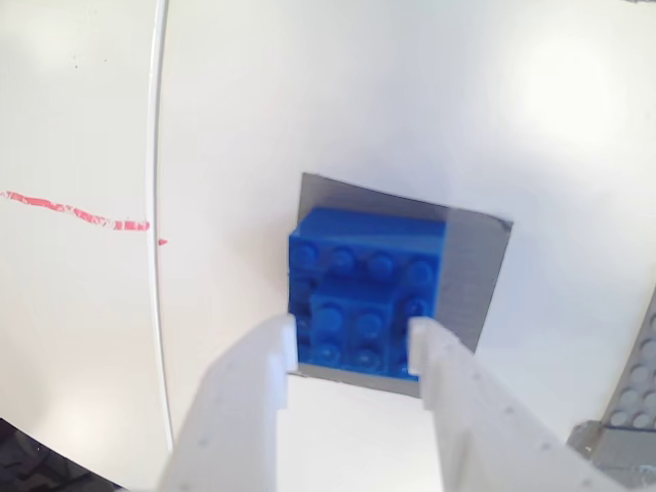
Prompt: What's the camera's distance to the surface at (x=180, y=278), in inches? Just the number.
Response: 6

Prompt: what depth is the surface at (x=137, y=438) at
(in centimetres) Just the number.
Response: 18

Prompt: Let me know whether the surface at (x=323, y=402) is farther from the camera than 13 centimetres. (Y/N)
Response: Y.

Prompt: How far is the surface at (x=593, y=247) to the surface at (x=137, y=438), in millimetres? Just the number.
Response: 172

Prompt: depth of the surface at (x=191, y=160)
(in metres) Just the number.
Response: 0.14

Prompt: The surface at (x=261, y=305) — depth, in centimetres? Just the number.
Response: 15

